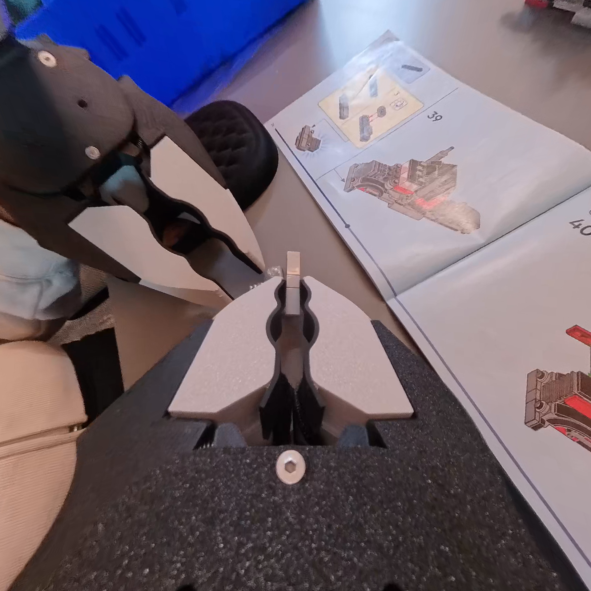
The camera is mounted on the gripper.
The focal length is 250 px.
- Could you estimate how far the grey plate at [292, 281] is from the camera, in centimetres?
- around 14.3 centimetres
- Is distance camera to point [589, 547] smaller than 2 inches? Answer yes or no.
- no
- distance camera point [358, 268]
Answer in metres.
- around 0.157 metres
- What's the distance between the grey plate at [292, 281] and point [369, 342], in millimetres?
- around 67 millimetres
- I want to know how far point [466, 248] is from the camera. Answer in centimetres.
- around 13.8 centimetres
